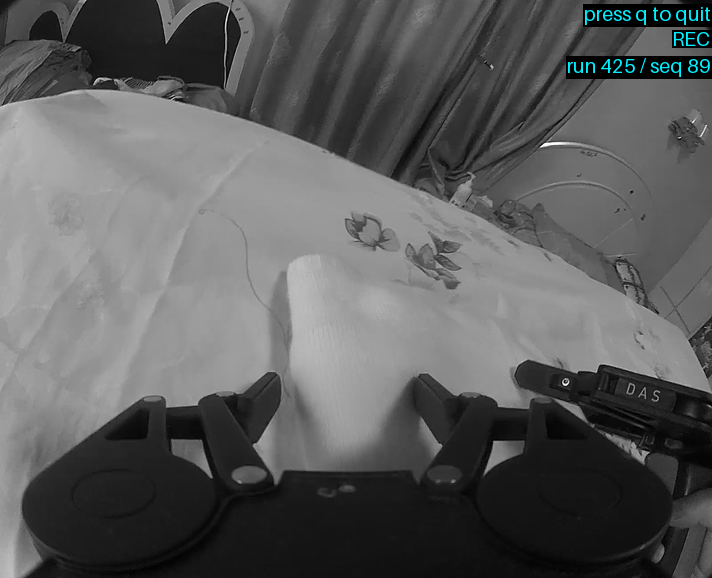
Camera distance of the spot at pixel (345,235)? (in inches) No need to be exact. 10
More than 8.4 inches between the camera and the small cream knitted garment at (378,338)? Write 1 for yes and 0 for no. 0
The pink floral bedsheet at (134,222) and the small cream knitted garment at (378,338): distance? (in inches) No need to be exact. 7
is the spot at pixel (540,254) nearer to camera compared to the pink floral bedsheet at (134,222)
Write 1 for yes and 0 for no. 0
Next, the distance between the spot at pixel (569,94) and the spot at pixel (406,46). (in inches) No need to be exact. 31
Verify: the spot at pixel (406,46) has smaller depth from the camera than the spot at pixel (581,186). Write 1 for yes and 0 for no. 1
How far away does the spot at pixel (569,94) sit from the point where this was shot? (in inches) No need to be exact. 41
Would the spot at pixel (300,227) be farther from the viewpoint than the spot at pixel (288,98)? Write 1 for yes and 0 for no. 0
